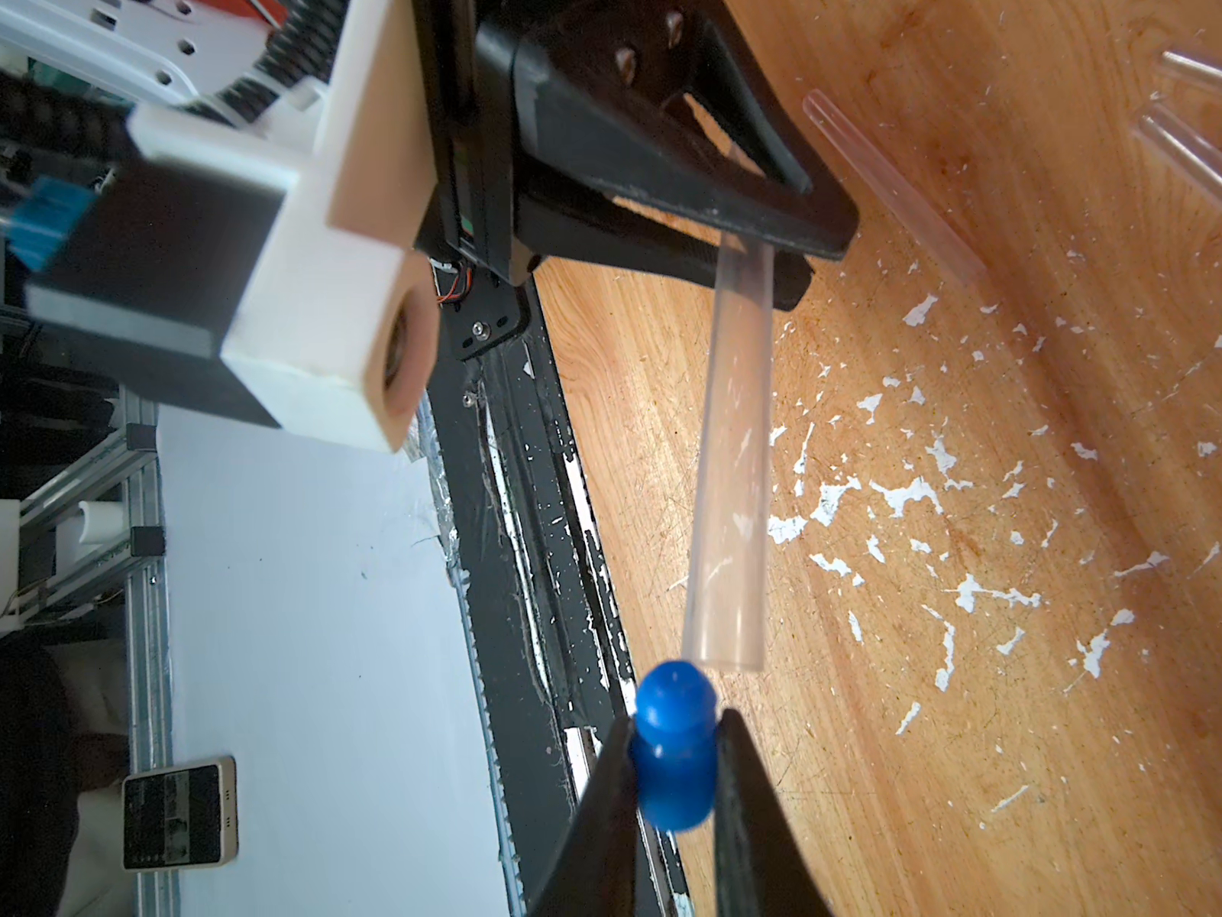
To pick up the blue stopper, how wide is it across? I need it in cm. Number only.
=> 1.4
